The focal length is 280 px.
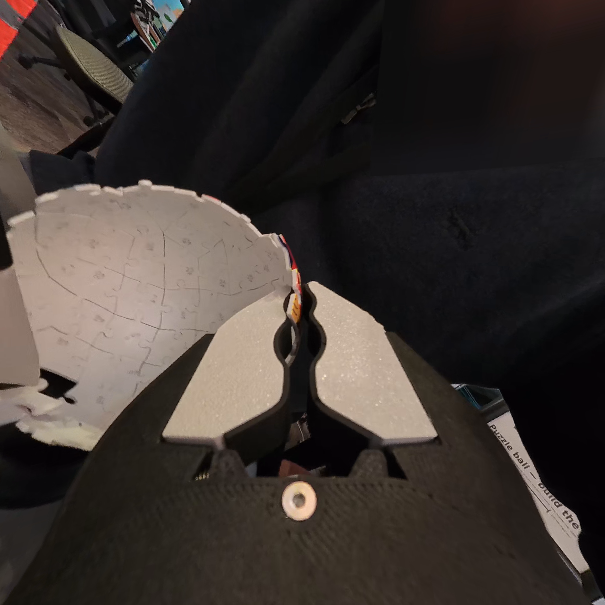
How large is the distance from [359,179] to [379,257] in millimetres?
57

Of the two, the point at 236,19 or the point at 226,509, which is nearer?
the point at 226,509

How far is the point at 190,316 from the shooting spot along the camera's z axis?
18.5 centimetres

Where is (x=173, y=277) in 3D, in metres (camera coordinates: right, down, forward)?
(-0.083, -0.015, 0.178)

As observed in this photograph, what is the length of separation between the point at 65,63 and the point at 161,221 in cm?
26.4

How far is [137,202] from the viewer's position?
0.144 meters

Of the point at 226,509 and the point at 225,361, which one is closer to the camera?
the point at 226,509

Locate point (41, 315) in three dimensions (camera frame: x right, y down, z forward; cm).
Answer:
(-12.9, 0.7, 13.6)

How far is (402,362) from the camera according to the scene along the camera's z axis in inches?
3.24

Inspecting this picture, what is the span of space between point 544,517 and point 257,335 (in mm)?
612

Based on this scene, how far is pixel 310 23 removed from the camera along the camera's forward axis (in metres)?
0.188

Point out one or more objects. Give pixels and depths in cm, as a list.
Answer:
- puzzle ball (131, 293): 17.0 cm

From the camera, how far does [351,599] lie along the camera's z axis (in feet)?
0.124

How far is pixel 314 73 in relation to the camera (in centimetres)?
20.2

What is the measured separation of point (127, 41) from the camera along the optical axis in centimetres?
202.9

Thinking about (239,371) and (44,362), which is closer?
(239,371)

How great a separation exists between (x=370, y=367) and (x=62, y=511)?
0.074 metres

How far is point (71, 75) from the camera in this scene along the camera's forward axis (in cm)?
27.5
